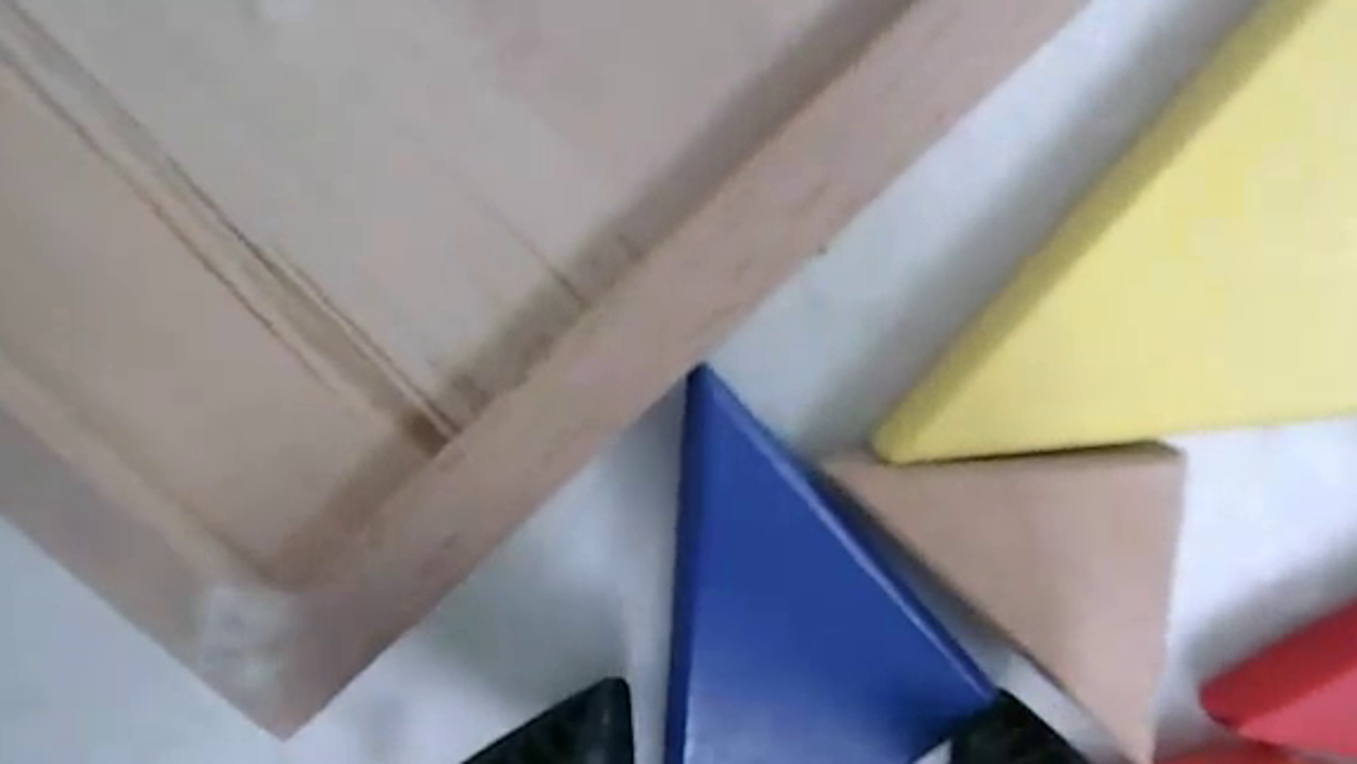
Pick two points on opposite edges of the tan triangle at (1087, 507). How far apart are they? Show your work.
True span ≈ 2.4 cm
Endpoints: (986, 616), (1146, 445)
Span in pixels = √((1146 - 986)² + (616 - 445)²) = 234 px
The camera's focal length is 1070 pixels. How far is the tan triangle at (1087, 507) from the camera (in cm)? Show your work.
Distance = focal length · true span / span in pixels = 1070 · 2.4 / 234 = 11.0 cm
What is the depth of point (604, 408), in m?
0.113
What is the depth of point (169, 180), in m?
0.106
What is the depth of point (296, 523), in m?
0.118
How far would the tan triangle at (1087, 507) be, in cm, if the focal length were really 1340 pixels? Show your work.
Distance = focal length · true span / span in pixels = 1340 · 2.4 / 234 = 13.7 cm
